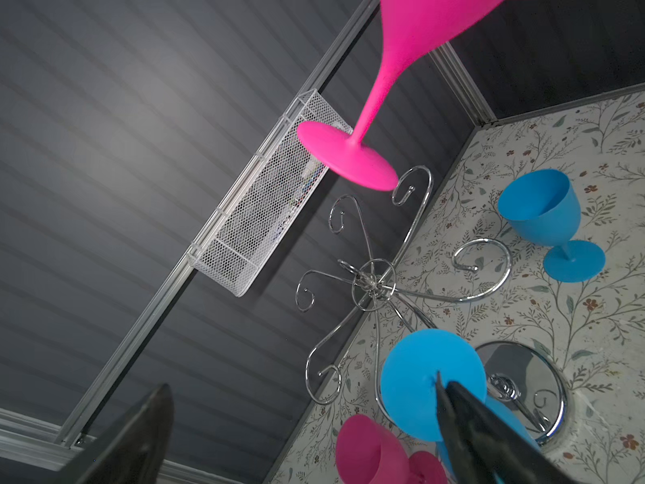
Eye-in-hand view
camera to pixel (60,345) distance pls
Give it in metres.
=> 0.49
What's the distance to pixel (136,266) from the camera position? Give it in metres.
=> 0.53
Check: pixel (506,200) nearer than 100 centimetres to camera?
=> yes
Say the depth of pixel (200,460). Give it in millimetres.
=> 637
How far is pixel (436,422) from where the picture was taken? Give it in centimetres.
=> 18
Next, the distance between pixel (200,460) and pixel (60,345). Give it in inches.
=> 16
